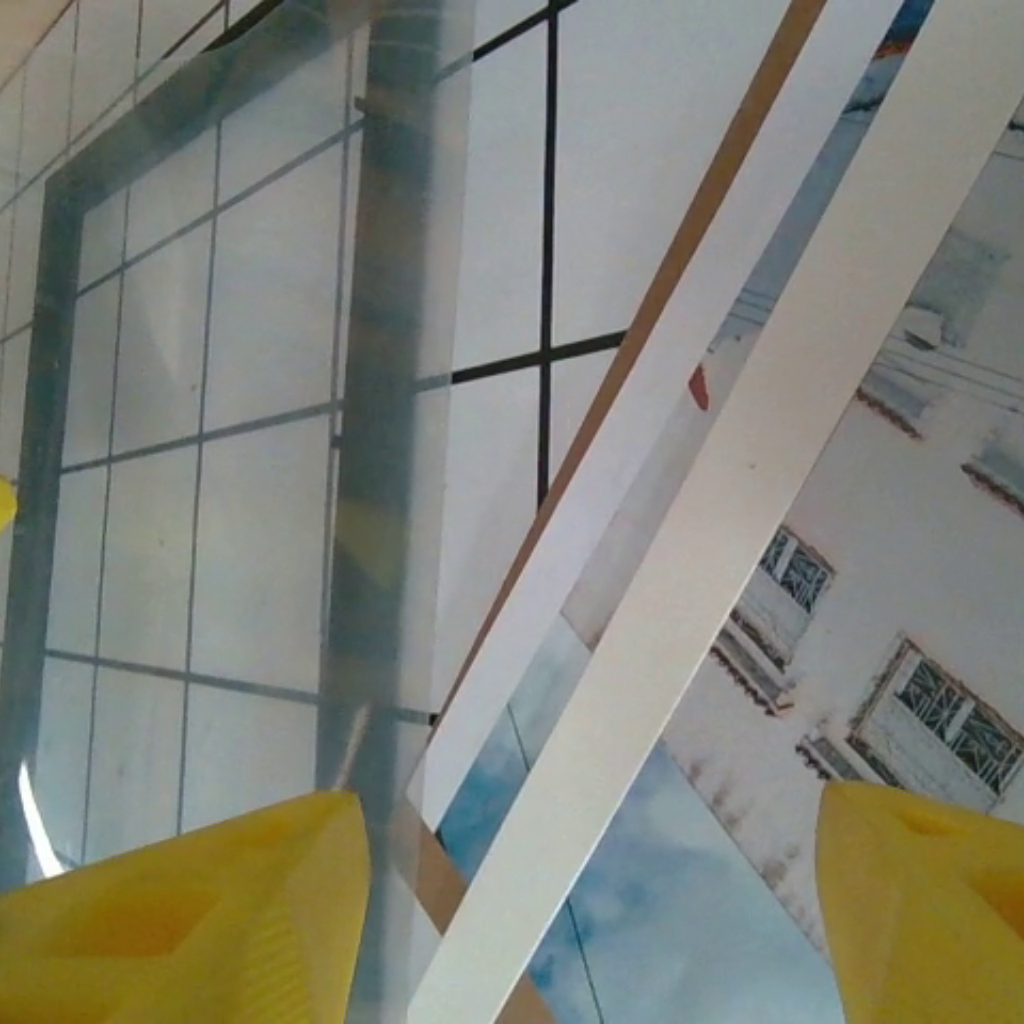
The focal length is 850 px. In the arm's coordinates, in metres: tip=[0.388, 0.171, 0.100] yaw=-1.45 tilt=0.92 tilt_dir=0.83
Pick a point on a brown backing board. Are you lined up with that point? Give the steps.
Brown backing board: at (598, 410)
Going straight down, the gripper lands at: (886, 765)
Offset right in the image ≈ -0.063 m
Offset up in the image ≈ 0.083 m
Image right, in the arm's axes = (cos(yaw), sin(yaw)) = (cos(-1.45), sin(-1.45)) = (0.121, -0.993)
Image up, in the arm's axes = (-sin(yaw), cos(yaw)) = (0.993, 0.121)
Move = offset right × image right + offset up × image up = -0.063 × (0.121, -0.993) + 0.083 × (0.993, 0.121) = (0.075, 0.073) m
New position = tip + move = (0.388, 0.171) + (0.075, 0.073) = (0.463, 0.244) m
Distance to move = √(0.075² + 0.073²) = 0.105 m
Lined up (within 0.02 m)? 0.105 ≥ 0.02, so no
